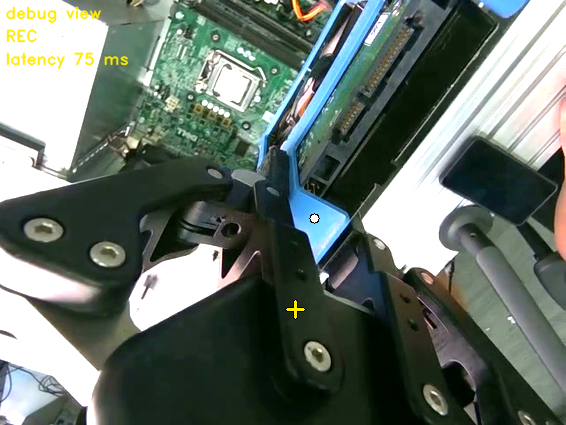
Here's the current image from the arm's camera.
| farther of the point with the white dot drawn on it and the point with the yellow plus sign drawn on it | point with the white dot drawn on it |
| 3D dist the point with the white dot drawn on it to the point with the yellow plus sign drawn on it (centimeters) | 7 |
